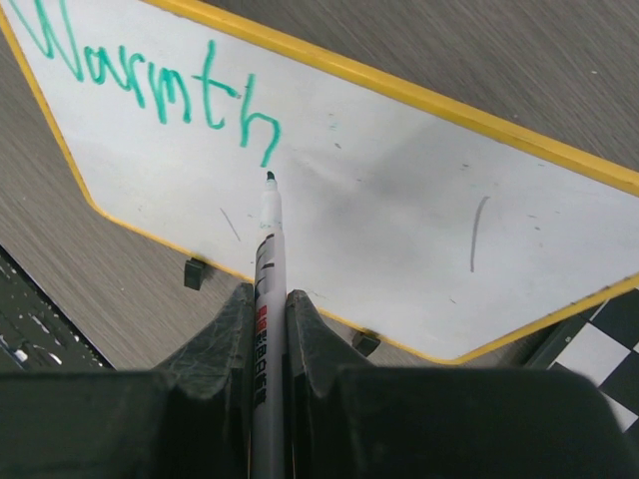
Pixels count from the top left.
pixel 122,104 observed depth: 8.0 inches.
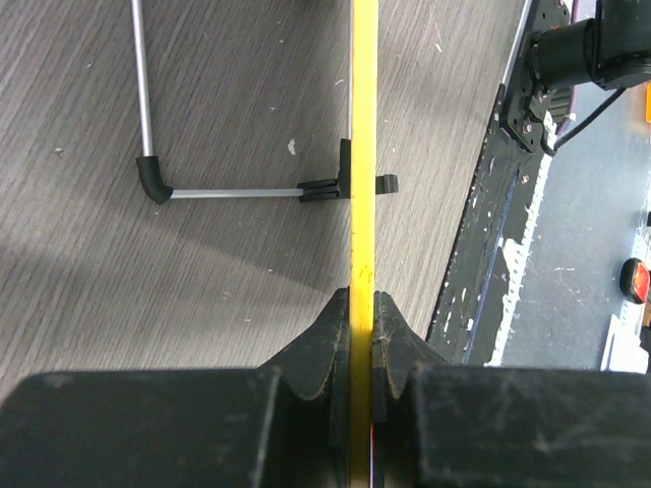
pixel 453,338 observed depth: 16.2 inches.
